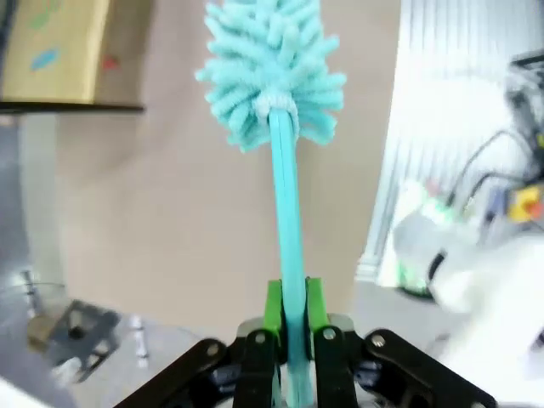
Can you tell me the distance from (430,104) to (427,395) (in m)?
0.65

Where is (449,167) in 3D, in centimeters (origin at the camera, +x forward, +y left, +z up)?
(60.8, -38.0, 11.0)

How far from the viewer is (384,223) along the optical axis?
2.153 feet

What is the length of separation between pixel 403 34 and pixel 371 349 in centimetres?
66.1

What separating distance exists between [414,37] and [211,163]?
0.50m

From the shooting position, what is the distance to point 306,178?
19.29 inches

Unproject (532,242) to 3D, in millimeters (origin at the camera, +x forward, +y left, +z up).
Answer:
(298, -326, -33)

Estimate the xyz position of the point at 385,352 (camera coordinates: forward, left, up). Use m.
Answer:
(0.094, -0.037, -0.046)

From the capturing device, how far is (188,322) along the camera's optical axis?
574 mm

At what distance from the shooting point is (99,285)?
1.841ft

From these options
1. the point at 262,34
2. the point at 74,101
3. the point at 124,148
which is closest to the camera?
the point at 262,34

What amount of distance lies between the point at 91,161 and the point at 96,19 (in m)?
0.28

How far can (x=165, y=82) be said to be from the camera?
1.477ft

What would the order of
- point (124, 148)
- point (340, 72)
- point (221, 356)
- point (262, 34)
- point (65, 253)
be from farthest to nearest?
point (65, 253)
point (124, 148)
point (340, 72)
point (262, 34)
point (221, 356)

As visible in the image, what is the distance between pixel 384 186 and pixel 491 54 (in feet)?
1.42

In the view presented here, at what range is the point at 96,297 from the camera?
57.0 cm

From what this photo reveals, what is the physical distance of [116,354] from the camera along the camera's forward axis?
1.78 meters

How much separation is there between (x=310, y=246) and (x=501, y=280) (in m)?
0.31

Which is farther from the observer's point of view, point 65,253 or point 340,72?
point 65,253

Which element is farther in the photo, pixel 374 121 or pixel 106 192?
pixel 106 192

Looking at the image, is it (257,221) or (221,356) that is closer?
(221,356)

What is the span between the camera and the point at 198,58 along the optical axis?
43.8 cm

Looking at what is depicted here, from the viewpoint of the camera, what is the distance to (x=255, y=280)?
54.3cm
